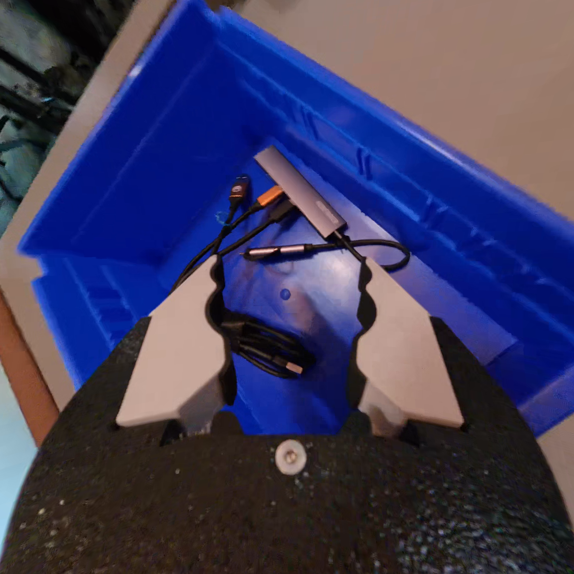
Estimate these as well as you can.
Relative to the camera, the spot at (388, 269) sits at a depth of 0.18 meters.
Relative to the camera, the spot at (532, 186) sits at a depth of 0.16 meters.
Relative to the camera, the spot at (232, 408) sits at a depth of 0.21 meters.
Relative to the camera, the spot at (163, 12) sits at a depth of 0.31 meters.
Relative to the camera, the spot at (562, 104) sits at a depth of 0.16 meters.
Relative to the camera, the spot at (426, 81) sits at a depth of 0.19 meters.
